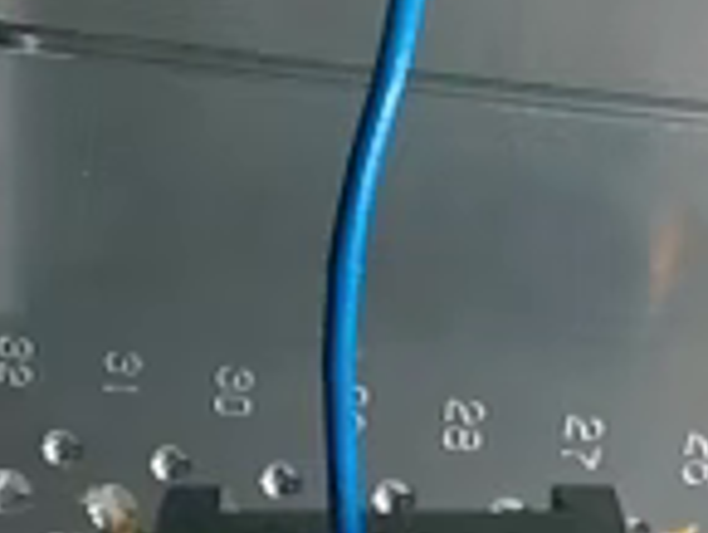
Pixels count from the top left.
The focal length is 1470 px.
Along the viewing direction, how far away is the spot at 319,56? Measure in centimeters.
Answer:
23.7 cm.
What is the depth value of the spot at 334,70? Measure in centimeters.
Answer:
23.7 cm.
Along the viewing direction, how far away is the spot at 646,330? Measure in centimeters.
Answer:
23.8 cm.
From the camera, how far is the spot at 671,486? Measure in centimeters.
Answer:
24.2 cm.
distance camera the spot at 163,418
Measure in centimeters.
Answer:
25.5 cm.
